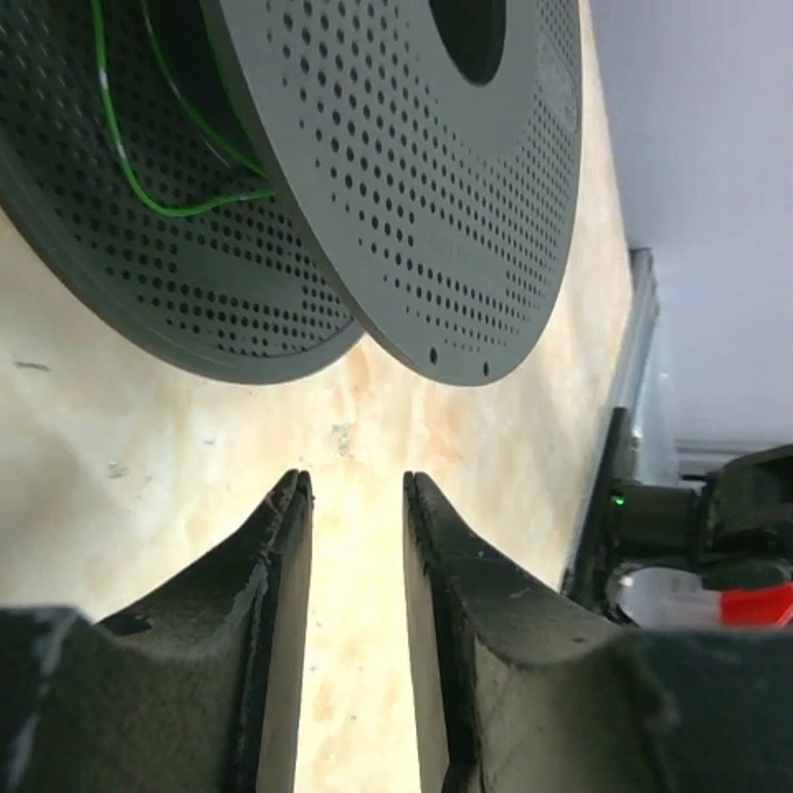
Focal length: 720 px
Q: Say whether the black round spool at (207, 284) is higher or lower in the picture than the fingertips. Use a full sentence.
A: The black round spool at (207, 284) is higher in the picture.
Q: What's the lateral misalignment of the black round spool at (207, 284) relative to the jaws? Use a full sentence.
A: The horizontal offset in the image from the tool tip to the black round spool at (207, 284) is 3.8 centimeters to the left.
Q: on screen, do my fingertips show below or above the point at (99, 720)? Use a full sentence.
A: In the image, the fingertips are above the point at (99, 720).
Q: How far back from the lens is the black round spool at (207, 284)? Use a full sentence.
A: In camera coordinates, the black round spool at (207, 284) has a depth of 18.2 centimeters.
